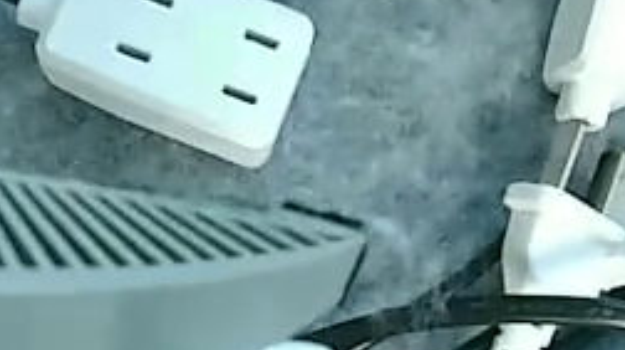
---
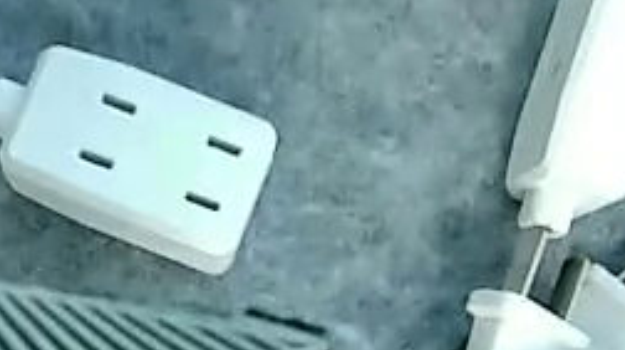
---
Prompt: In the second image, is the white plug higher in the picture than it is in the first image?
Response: no

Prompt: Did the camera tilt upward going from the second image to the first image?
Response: no

